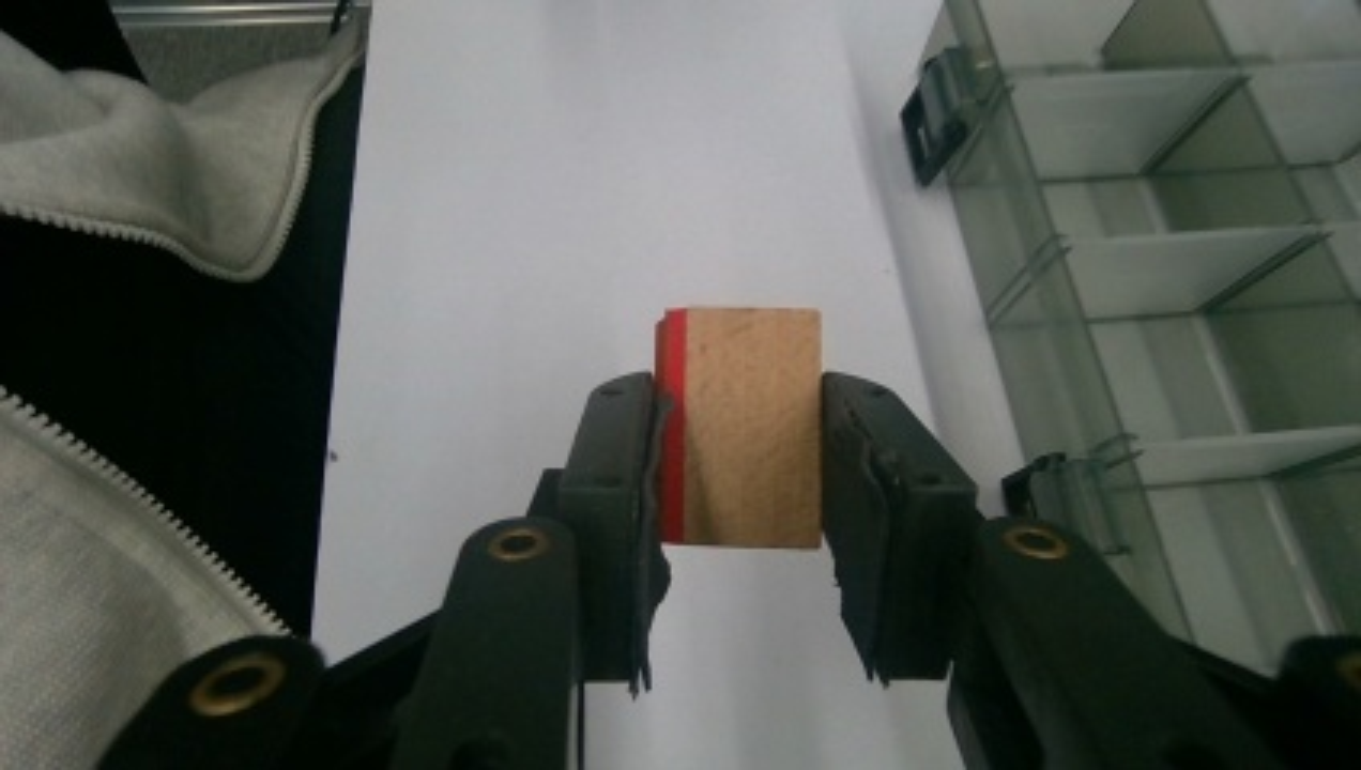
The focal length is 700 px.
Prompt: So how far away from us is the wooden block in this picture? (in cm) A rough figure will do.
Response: 9cm

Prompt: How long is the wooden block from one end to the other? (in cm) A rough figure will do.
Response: 3cm

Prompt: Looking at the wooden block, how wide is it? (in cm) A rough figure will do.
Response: 2cm

